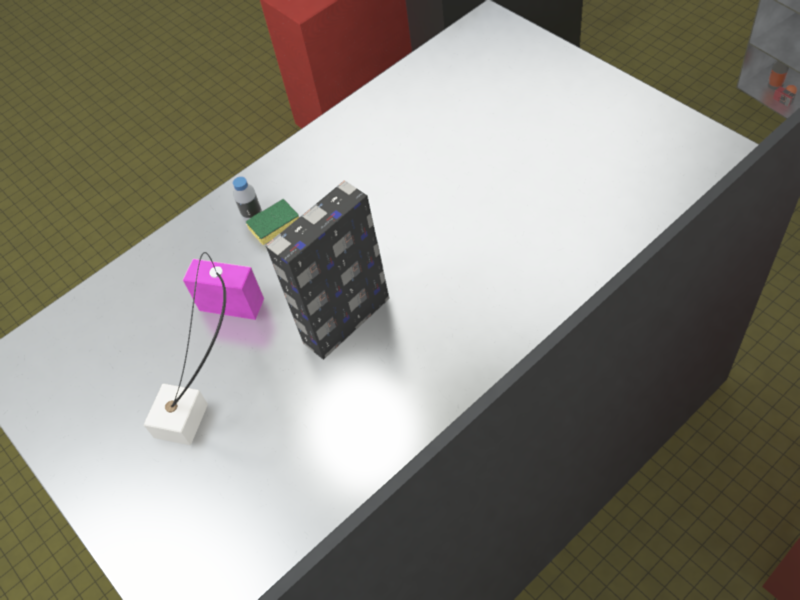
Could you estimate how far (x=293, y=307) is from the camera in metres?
1.548

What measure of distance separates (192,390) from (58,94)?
2.510 m

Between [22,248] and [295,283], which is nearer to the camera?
[295,283]

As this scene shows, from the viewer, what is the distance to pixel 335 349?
1.655 metres

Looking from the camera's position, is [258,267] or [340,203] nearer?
[340,203]

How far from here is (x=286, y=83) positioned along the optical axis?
3145 millimetres

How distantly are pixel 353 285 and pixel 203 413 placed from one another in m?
0.370

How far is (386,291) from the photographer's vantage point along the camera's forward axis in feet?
5.526

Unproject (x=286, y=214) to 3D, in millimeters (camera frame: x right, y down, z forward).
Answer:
(-243, -183, 1838)

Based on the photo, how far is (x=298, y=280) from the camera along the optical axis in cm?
144.1

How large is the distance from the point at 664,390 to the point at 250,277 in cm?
101.7

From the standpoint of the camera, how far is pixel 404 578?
1.480 m

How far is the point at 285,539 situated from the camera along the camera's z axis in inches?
56.98

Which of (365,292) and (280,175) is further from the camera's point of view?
(280,175)

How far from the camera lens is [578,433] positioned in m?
1.718

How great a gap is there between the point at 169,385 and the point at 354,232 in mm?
453

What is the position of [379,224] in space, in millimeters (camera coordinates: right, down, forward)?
(-44, -161, 1825)
